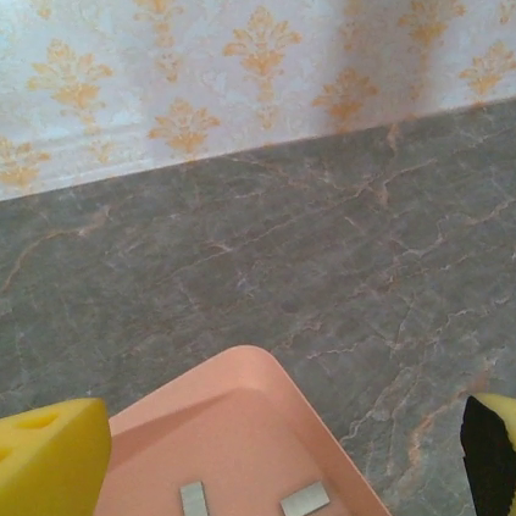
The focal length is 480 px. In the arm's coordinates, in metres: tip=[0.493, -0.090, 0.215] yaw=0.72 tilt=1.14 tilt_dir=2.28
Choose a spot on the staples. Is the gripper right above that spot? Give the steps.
Staples: pixel (305, 499)
Where the gripper would land: below the picture
Gap right in the picture: about 0.012 m
Gap up in the picture: about 0.024 m
Picture right, in the arm's axes = (cos(yaw), sin(yaw)) = (cos(0.72), sin(0.72)) = (0.752, 0.659)
Picture up, in the arm's axes = (-sin(yaw), cos(yaw)) = (-0.659, 0.752)
Move = gap right * picture right + gap up * picture up = 0.012 * (0.752, 0.659) + 0.024 * (-0.659, 0.752) = (-0.007, 0.026) m
New position = tip + move = (0.493, -0.090) + (-0.007, 0.026) = (0.486, -0.064) m
Distance to move = sqrt((-0.007)^2 + 0.026^2) = 0.027 m
Lined up (within 0.02 m)? 0.027 >= 0.02, so no
